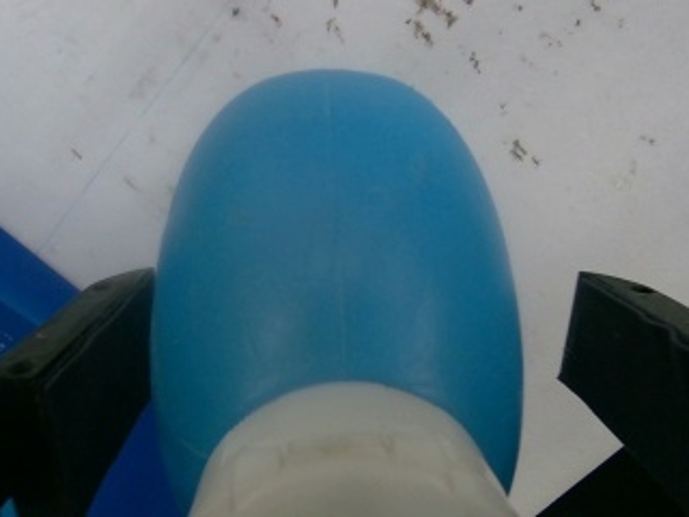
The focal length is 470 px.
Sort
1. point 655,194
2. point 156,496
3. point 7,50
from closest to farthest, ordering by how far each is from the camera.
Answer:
point 156,496 < point 7,50 < point 655,194

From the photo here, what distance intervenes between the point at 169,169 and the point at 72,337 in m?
0.152

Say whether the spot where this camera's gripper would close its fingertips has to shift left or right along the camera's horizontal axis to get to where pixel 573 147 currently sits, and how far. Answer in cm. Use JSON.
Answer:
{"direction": "right", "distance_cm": 10.2}

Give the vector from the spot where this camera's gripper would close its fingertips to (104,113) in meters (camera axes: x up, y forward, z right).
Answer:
(0.072, 0.085, -0.108)

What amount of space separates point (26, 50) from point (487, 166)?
0.683ft

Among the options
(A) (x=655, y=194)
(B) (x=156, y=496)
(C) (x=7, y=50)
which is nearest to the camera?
(B) (x=156, y=496)

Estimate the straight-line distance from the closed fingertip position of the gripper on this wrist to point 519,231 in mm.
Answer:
141

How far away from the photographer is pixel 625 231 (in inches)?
9.10

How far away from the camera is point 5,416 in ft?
0.193

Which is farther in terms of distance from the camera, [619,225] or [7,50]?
[619,225]

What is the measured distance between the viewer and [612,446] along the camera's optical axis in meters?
0.264

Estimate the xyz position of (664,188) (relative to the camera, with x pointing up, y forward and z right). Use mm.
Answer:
(33, 227, 149)

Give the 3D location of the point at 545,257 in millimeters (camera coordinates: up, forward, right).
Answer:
(1, 232, 97)

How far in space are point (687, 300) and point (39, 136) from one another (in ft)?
1.048

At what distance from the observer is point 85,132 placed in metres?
0.200

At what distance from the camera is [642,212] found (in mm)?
229

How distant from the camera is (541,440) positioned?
0.852ft

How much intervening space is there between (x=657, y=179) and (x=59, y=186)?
27.7 centimetres

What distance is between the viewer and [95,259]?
215 millimetres

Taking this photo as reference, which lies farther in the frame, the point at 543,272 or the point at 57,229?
the point at 543,272

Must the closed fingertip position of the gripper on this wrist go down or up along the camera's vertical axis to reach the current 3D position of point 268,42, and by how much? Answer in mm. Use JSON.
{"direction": "up", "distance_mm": 100}

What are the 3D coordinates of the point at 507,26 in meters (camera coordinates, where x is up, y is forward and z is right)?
(0.099, 0.203, 0.069)

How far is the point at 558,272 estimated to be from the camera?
0.769 feet

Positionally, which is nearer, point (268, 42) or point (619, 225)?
point (268, 42)

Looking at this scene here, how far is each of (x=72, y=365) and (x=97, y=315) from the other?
0.041ft

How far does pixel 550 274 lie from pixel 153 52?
20.9 cm

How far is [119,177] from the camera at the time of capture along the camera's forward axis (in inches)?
8.13
